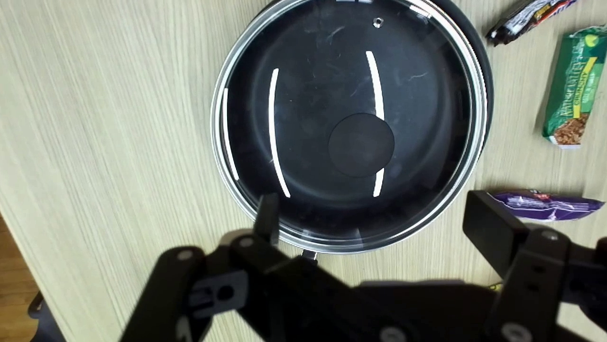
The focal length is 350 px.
Prompt: Of the two, the surface at (114, 168) and the surface at (488, 29), which is closest to the camera?
Response: surface at (488, 29)

Prompt: I'd like the distance from the camera to the surface at (129, 121). Measure in centimetres.
Response: 41.3

Prompt: For this image, determine the depth of the surface at (462, 130). Measure in centimetres.
Response: 38.5

Prompt: Estimate the camera's range to the surface at (285, 181). Measure in centimetres.
Response: 43.6

Prompt: Need to know if the surface at (252, 37) is further from the camera than the surface at (409, 271).
Response: nope

